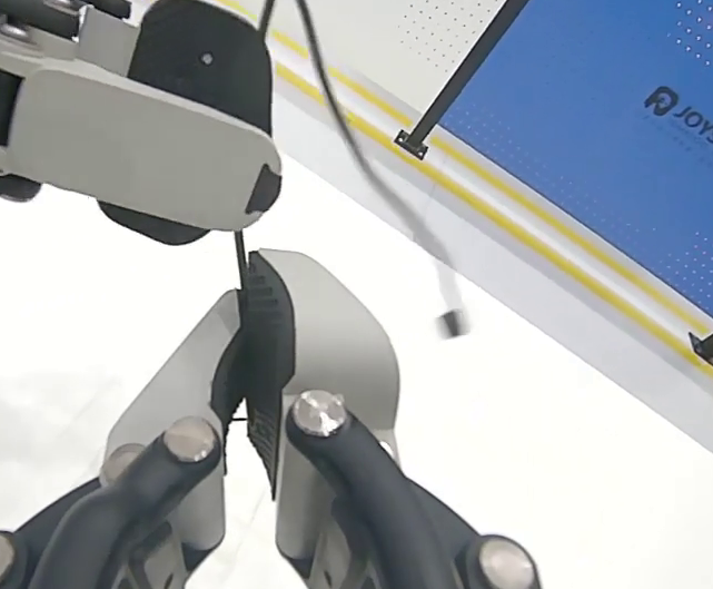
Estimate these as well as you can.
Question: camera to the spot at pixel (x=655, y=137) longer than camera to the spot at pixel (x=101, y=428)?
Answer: yes

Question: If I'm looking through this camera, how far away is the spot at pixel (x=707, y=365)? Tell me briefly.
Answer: Estimated at 7.8 ft.

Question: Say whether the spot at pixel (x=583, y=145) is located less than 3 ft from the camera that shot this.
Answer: no

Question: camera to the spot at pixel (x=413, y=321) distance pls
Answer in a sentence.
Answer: I'd say 1.5 ft.

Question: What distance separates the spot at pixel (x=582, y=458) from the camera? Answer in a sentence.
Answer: The camera is 1.6 ft from the spot at pixel (x=582, y=458).

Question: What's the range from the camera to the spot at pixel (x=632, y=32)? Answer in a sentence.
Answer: It's about 5.2 ft away.

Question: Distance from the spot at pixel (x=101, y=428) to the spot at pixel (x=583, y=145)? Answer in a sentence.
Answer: I get 6.0 ft.

